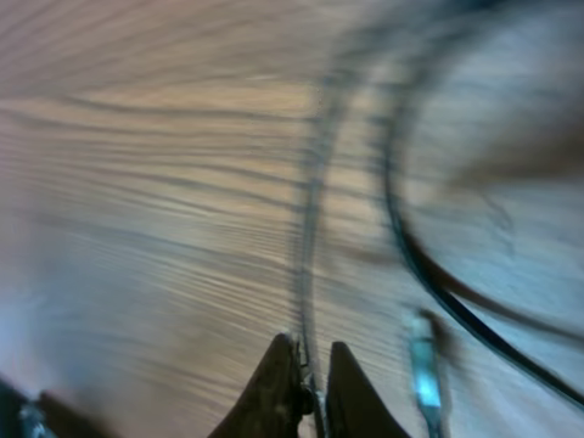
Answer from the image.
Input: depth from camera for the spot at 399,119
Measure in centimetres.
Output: 10.6 cm
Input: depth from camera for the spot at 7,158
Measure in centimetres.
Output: 26.2 cm
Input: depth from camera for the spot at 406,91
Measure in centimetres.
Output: 10.2 cm
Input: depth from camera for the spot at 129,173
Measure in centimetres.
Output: 19.2 cm
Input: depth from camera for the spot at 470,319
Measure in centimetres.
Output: 12.1 cm
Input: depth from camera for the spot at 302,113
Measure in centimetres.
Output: 12.3 cm
